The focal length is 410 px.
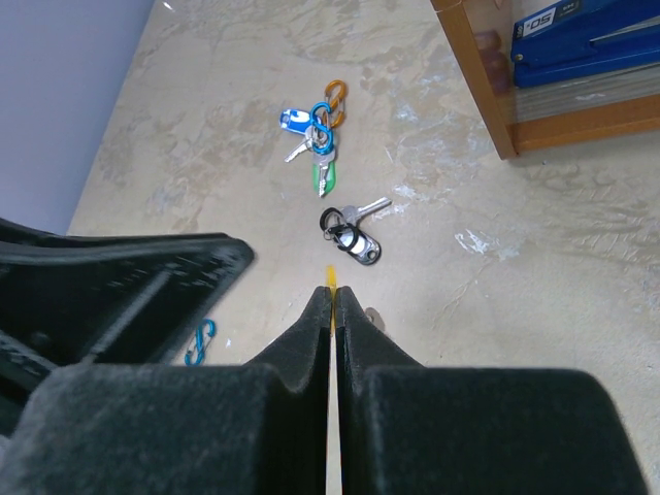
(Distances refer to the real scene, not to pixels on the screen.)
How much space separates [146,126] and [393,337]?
487 mm

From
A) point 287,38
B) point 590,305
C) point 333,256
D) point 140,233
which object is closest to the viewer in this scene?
point 590,305

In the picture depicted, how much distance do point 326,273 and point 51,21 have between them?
0.612 metres

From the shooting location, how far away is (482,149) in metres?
0.303

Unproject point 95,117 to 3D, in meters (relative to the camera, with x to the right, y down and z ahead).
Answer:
(-0.401, -0.226, 0.665)

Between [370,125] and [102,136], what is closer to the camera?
[370,125]

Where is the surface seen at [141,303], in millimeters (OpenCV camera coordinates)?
(-75, 19, 154)

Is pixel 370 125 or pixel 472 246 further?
pixel 370 125

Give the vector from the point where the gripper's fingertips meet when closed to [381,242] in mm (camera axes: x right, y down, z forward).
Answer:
(37, -24, 178)

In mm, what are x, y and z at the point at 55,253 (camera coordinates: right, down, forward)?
(-98, 0, 139)

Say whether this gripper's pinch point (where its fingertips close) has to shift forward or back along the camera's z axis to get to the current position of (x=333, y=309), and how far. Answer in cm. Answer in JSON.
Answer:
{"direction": "back", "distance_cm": 2.8}

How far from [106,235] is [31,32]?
12.75 inches

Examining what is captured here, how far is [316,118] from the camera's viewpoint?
38.9cm

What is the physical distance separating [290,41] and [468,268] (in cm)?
33.7

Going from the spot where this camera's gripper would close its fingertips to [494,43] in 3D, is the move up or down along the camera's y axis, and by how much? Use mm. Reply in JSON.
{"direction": "up", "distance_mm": 132}

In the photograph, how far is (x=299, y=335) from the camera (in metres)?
0.097

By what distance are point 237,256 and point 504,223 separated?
193 millimetres

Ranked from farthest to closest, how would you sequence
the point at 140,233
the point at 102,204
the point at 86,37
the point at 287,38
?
the point at 86,37 > the point at 102,204 > the point at 140,233 > the point at 287,38

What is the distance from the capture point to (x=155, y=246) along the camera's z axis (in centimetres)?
15.5

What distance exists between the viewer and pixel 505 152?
26.7 cm

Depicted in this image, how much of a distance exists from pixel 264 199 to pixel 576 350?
299 millimetres

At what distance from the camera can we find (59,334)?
0.468 feet

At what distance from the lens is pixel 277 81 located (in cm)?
44.9

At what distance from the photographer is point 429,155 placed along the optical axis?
32.5cm

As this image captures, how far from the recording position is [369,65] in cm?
38.4

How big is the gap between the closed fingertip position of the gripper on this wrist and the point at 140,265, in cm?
7.4

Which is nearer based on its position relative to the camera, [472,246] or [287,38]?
[472,246]
